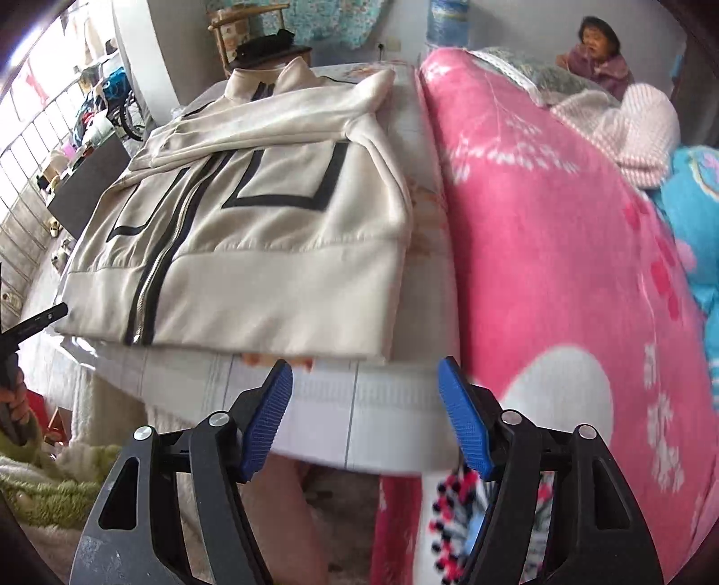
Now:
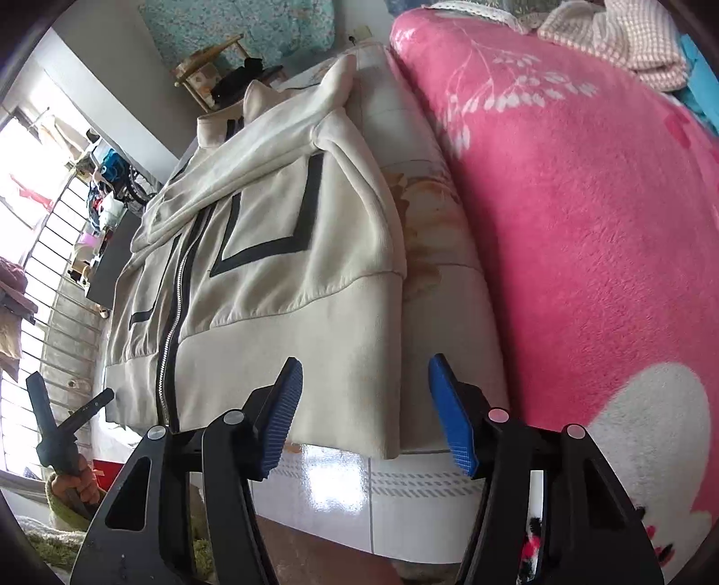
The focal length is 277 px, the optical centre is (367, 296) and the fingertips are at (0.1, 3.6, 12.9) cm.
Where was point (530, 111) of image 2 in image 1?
[520, 170]
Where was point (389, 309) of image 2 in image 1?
[397, 264]
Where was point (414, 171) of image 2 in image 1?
[423, 182]
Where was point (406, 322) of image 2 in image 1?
[404, 277]
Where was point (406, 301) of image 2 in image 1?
[406, 264]
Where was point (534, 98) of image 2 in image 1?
[526, 162]
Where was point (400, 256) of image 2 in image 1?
[409, 233]
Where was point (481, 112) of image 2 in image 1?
[483, 159]
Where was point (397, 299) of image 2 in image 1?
[401, 260]
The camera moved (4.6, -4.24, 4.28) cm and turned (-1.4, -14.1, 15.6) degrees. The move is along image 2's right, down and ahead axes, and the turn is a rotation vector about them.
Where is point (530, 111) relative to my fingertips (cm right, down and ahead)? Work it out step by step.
Match in image 1: (520, 170)
Lens distortion: too large to triangulate
Depth by eye ≈ 14.7 cm
Right of the camera ≈ 12.3 cm
Down from the camera ≈ -13.9 cm
From the fingertips = (right, down, depth) - fingertips = (12.3, -13.9, 14.7) - (0.1, 3.6, 12.9) = (12.2, -17.5, 1.8) cm
Would the fingertips close on that exact spot? no
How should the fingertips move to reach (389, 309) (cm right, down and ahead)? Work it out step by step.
Match in image 1: (397, 264)
Lens distortion: small
With the camera's turn undone = (397, 264) rotated by (1.4, 14.1, -15.6) degrees = (457, 238)
Disparity in y = 238 - 309 = -71 px
Pixels from centre = 238 - 296 = -58 px
Depth = (focal length · move down - pixels from centre · move ahead) / disparity = (277 · (-4.24) - (-58) · 4.28) / (-71) = (-1174.48 - (-248.24)) / (-71) = -926.24 / (-71) = 13.0 cm
Right of the camera = (x - centre x) · depth / focal length = (389 - 367) · 13.0 / 277 = 1.0 cm
Down from the camera = (y - centre y) · depth / focal length = (309 - 296) · 13.0 / 277 = 0.6 cm
From the fingertips = (right, down, depth) - fingertips = (1.0, 0.6, 13.0) - (0.1, 3.6, 12.9) = (0.9, -3.0, 0.1) cm
Would the fingertips close on that exact spot? no
